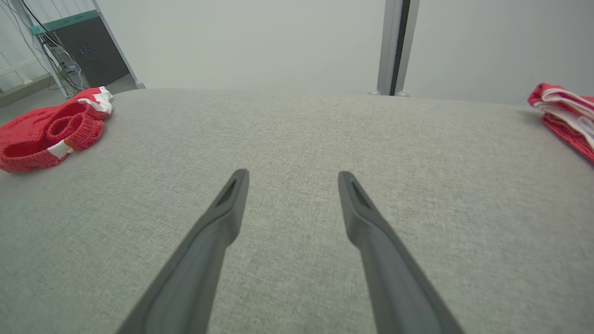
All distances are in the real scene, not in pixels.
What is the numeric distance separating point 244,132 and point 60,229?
199 millimetres

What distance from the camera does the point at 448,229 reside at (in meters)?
0.15

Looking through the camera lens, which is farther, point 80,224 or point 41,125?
point 41,125

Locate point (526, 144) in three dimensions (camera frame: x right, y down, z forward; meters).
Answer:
(0.221, -0.019, 0.207)

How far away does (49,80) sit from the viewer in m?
2.06

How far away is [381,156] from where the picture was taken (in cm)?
21.4

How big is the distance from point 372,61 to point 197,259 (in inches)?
23.89

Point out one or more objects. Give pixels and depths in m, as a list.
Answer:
- garment [46,130]: 0.294 m

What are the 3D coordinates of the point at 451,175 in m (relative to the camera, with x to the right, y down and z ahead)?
(0.129, 0.009, 0.185)

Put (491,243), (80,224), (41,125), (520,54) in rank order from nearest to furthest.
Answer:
1. (491,243)
2. (80,224)
3. (41,125)
4. (520,54)

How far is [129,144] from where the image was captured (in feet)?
0.96

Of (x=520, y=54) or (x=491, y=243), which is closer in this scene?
(x=491, y=243)

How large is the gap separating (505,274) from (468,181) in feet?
0.25

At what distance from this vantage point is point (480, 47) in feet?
1.48

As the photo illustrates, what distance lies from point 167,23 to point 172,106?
1.727ft

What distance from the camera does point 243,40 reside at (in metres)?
0.65

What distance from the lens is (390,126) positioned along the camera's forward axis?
0.834 feet

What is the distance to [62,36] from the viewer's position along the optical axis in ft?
4.86
